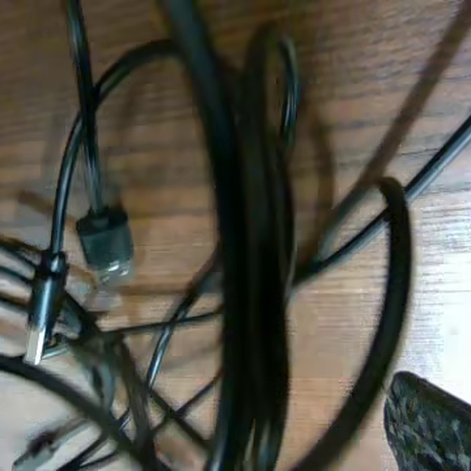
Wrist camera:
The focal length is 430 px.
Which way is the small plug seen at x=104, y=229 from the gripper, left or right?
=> left
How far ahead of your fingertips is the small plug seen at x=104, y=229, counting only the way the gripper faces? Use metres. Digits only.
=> 0.044
